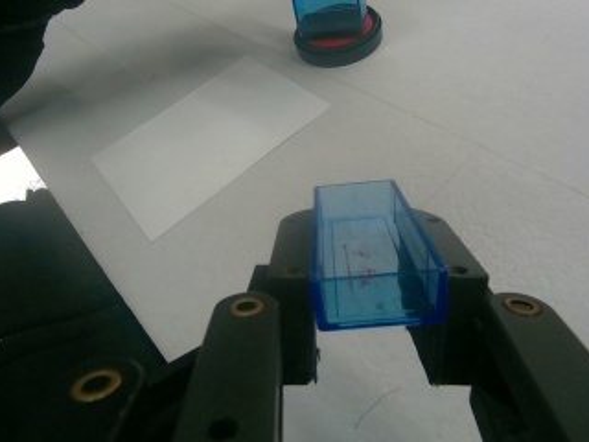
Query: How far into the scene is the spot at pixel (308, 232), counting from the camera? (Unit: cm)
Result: 9.9 cm
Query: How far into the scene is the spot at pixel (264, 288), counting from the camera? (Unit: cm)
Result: 8.1 cm
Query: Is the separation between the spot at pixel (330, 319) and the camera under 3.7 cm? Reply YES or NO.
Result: NO
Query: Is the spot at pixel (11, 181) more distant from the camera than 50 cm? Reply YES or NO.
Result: NO
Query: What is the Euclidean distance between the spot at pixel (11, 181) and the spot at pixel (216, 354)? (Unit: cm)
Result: 32.9 cm
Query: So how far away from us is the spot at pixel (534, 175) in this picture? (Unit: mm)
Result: 202 mm
